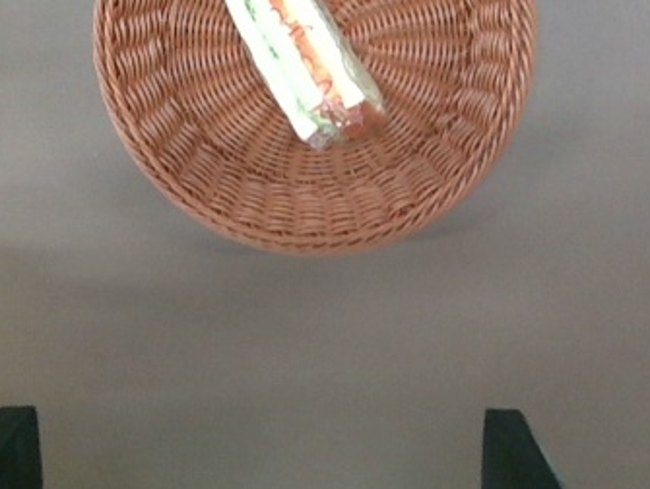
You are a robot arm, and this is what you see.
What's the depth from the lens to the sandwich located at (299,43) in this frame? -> 0.448 meters.
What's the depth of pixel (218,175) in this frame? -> 0.555 meters.
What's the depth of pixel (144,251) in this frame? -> 0.605 meters.
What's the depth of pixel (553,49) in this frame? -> 0.541 meters.
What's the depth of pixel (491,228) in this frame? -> 0.589 meters.
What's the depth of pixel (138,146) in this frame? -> 0.523 meters.
